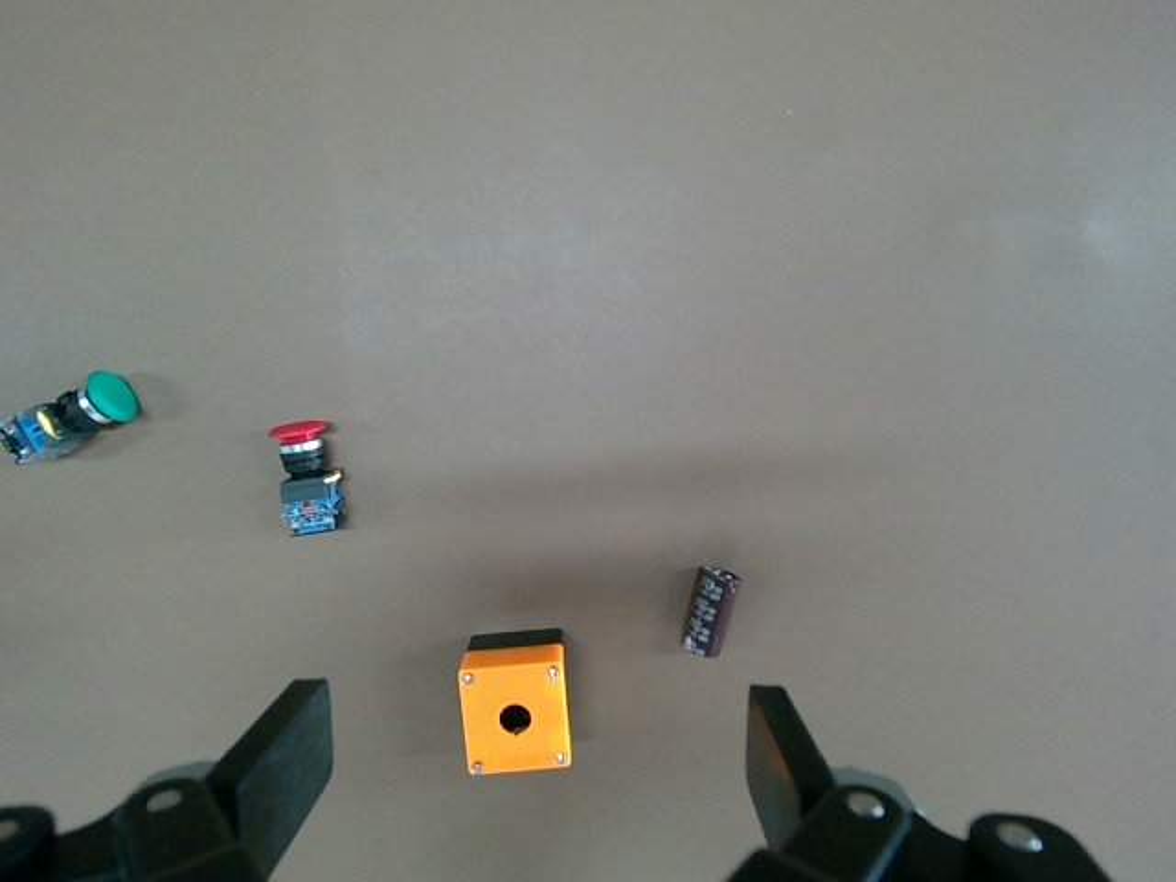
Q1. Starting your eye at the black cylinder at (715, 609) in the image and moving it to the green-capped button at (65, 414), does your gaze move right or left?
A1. left

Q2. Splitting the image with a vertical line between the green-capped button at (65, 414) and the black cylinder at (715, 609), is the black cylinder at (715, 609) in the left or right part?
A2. right

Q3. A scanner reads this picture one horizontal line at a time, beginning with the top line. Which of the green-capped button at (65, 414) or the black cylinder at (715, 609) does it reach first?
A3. the green-capped button

